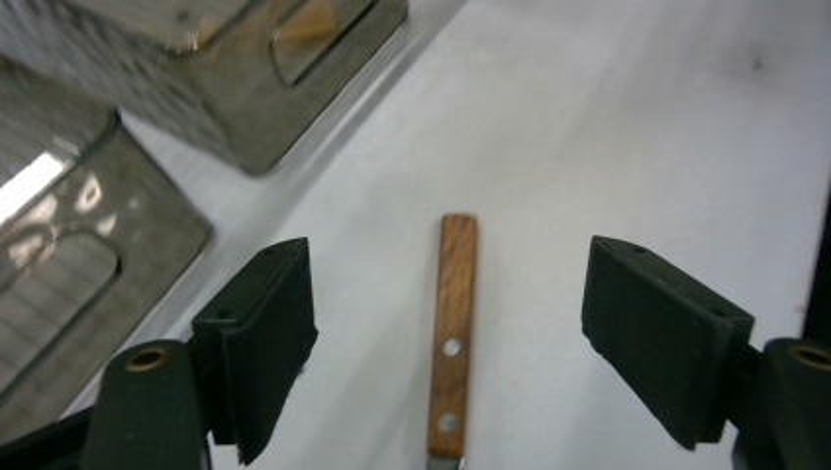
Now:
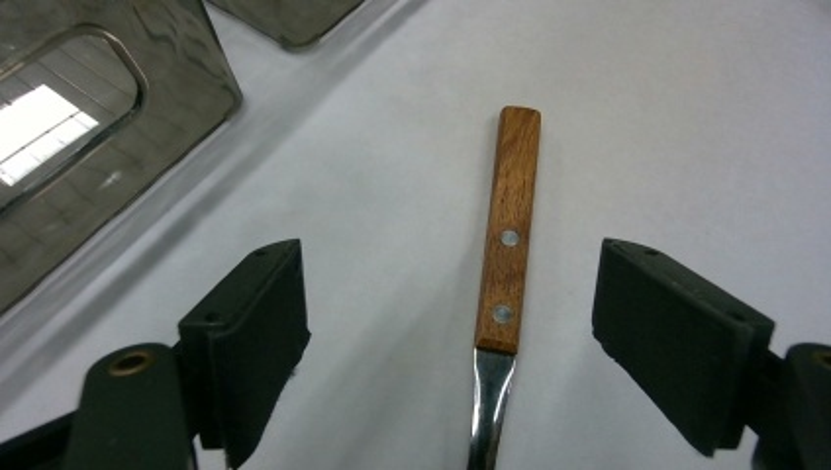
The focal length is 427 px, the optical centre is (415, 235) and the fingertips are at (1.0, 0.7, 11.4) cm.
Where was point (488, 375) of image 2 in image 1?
out of view
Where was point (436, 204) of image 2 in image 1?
[389, 313]
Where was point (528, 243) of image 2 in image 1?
[469, 347]
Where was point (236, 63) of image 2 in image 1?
[205, 195]
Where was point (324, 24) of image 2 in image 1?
[281, 147]
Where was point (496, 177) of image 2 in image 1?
[439, 286]
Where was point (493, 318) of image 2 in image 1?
[439, 428]
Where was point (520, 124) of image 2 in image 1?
[458, 232]
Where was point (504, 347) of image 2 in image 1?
[449, 451]
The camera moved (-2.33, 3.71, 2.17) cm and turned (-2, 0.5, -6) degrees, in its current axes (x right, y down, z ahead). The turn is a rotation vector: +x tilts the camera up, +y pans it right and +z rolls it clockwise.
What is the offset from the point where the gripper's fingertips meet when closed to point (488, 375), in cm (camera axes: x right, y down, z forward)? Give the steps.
Match in image 1: out of view, so can't triangulate
Estimated depth ≈ 12.5 cm
Right of the camera = (x − centre x) × depth / focal length = (488 − 415) × 12.5 / 427 = 2.1 cm
Down from the camera = (y − centre y) × depth / focal length = (375 − 235) × 12.5 / 427 = 4.1 cm
From the fingertips = (right, down, depth) − fingertips = (2.1, 4.1, 12.5) − (1.0, 0.7, 11.4) = (1.1, 3.4, 1.1) cm
Between the fingers? no
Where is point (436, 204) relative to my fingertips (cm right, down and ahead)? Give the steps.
Match in image 1: (389, 313)
Lens distortion: small
Corrected for the turn = (389, 313) rotated by (2, -0.5, 6) degrees = (378, 294)
Shift in y = 294 − 204 = 90 px
Pixels from centre = 294 − 235 = 59 px
Depth = (focal length × move down − pixels from centre × move ahead) / shift = (427 × 3.71 − 59 × 2.17) / 90 = (1584.17 − 128.03) / 90 = 1456.14 / 90 = 16.2 cm
Right of the camera = (x − centre x) × depth / focal length = (436 − 415) × 16.2 / 427 = 0.8 cm
Down from the camera = (y − centre y) × depth / focal length = (204 − 235) × 16.2 / 427 = -1.2 cm
From the fingertips = (right, down, depth) − fingertips = (0.8, -1.2, 16.2) − (1.0, 0.7, 11.4) = (-0.2, -1.9, 4.8) cm
Between the fingers? no
